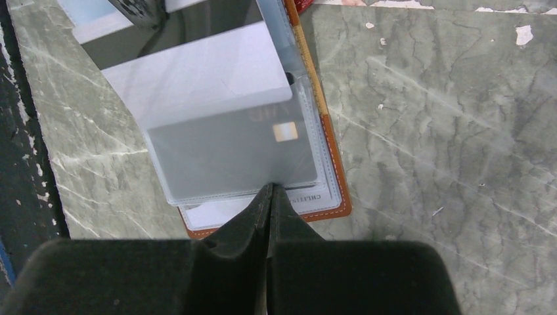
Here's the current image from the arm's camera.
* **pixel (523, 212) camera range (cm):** 13.9
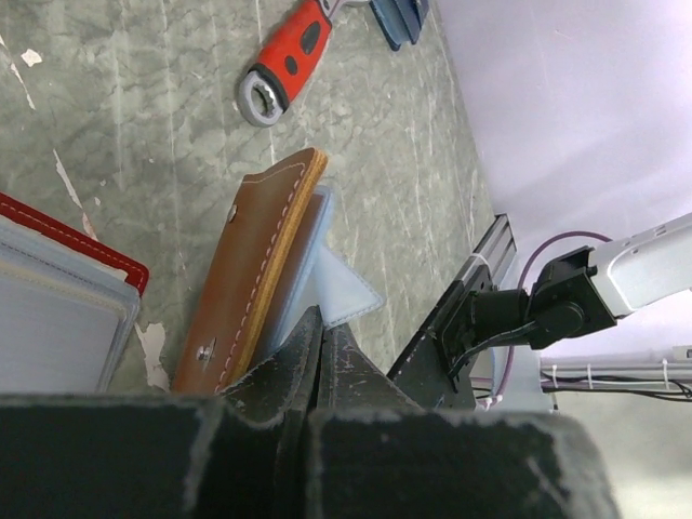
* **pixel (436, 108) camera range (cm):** 57.6
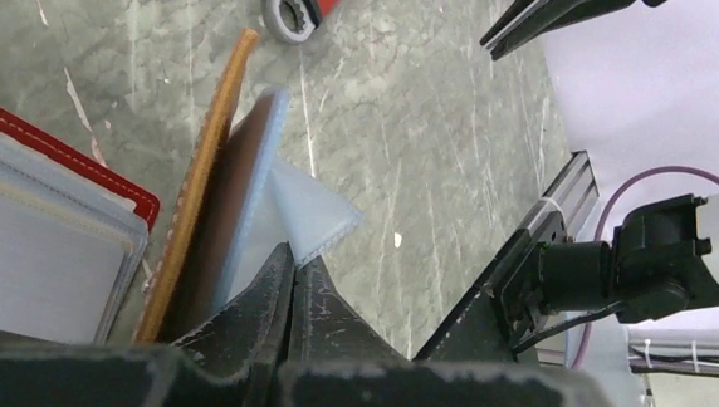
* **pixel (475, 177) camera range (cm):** 46.7
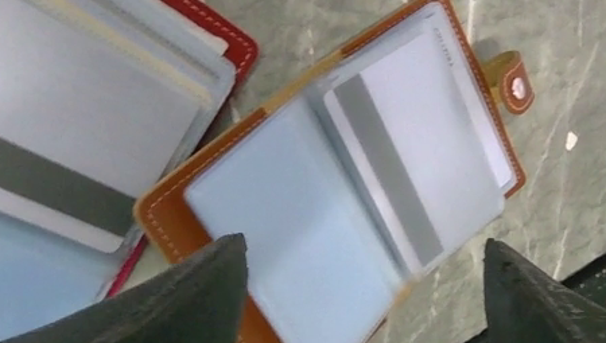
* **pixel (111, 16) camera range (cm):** 18.0
